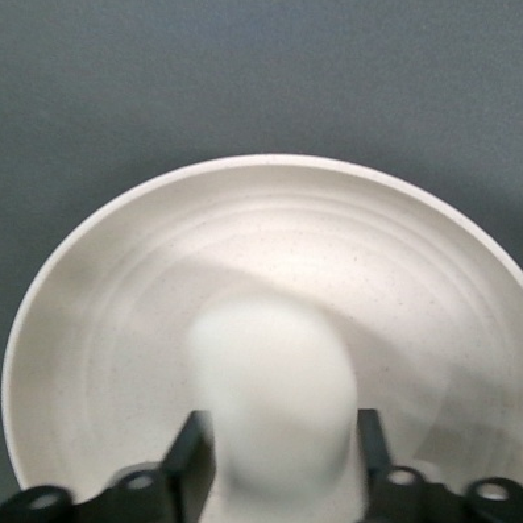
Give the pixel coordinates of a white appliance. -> not in frame
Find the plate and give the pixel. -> 419,275
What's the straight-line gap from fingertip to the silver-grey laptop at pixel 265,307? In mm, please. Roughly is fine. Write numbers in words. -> no silver-grey laptop visible
